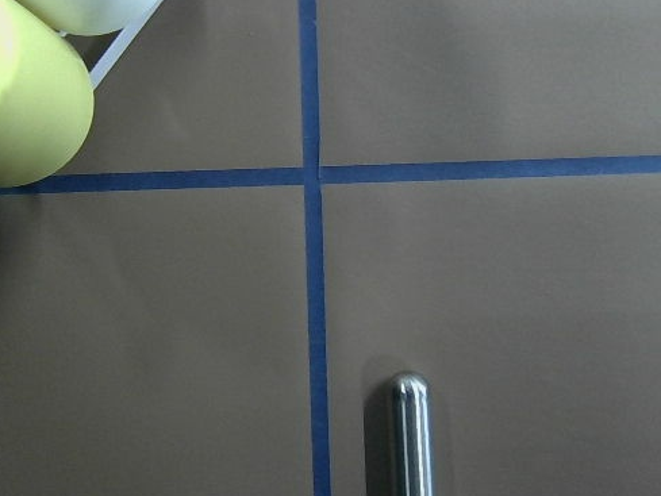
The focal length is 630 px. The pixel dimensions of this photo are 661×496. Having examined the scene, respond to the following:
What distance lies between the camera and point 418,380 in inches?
13.49

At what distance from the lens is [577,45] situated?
0.337 m

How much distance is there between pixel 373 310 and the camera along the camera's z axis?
1.149ft

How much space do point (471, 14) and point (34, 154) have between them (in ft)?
0.760

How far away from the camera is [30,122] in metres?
0.222

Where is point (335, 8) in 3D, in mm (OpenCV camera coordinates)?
(3, -130, 338)

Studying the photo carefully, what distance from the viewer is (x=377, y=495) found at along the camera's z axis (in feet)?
1.171

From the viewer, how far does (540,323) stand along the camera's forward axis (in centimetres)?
34.9

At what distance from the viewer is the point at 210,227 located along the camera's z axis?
1.143ft

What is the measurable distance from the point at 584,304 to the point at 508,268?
0.153 feet

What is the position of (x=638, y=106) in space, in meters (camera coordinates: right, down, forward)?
(0.168, -0.078, 0.339)

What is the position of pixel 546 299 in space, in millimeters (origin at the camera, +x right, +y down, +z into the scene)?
(120, 28, 348)

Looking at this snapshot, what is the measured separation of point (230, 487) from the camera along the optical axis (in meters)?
0.358

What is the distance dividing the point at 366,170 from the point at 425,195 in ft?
0.114

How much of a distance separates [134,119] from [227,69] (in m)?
0.058

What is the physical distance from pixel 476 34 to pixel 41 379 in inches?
12.10

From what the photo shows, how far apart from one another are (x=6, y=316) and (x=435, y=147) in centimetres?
25.7

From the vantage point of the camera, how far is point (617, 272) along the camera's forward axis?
1.135 feet
